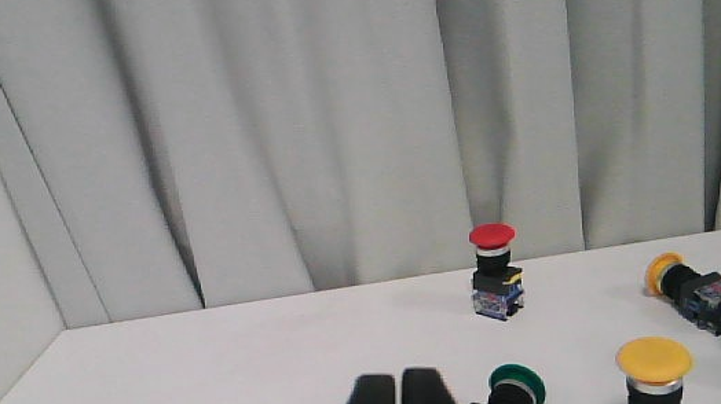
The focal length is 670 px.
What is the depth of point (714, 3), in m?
0.591
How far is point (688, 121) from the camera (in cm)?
62.1
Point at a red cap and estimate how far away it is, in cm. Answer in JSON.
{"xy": [489, 235], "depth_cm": 55.3}
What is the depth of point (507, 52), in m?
0.574
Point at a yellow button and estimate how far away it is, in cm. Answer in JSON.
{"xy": [651, 359], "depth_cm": 36.0}
